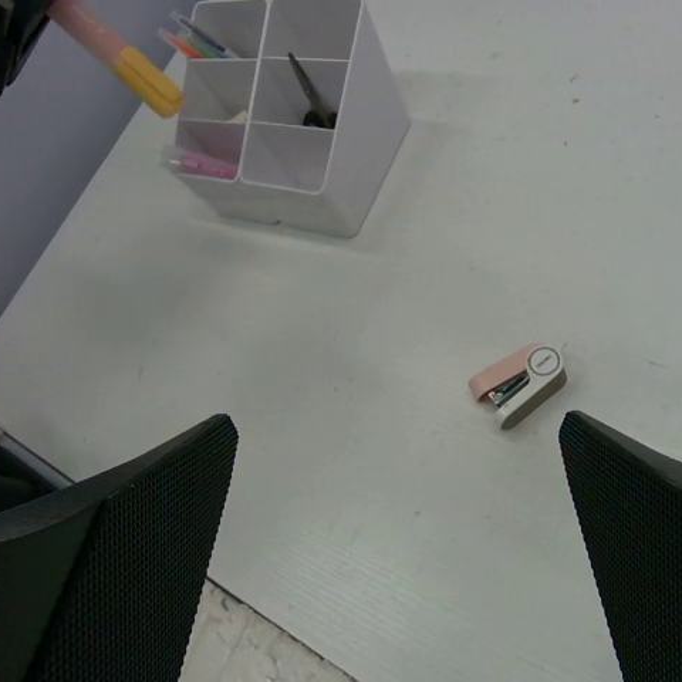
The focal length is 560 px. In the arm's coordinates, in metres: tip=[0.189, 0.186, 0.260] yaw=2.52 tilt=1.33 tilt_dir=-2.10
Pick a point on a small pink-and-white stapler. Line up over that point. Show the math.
Small pink-and-white stapler: pixel (530, 375)
Spot straight below the gripper: (542, 528)
Gap right in the image ~ 0.006 m (measured in the arm's xy plane; from this camera angle, the point appears left of the landing spot)
Gap up in the image ~ 0.096 m
Image right, in the arm's axes = (cos(yaw), sin(yaw)) = (cos(2.52), sin(2.52)) = (-0.813, 0.582)
Image up, in the arm's axes = (-sin(yaw), cos(yaw)) = (-0.582, -0.813)
Move = gap right * image right + gap up * image up = 0.006 * (-0.813, 0.582) + 0.096 * (-0.582, -0.813) = (-0.061, -0.075) m
New position = tip + move = (0.189, 0.186) + (-0.061, -0.075) = (0.128, 0.111) m
Length of the move = sqrt((-0.061)**2 + (-0.075)**2) = 0.097 m
Lined up already (within 0.02 m)? 0.097 >= 0.02, so no
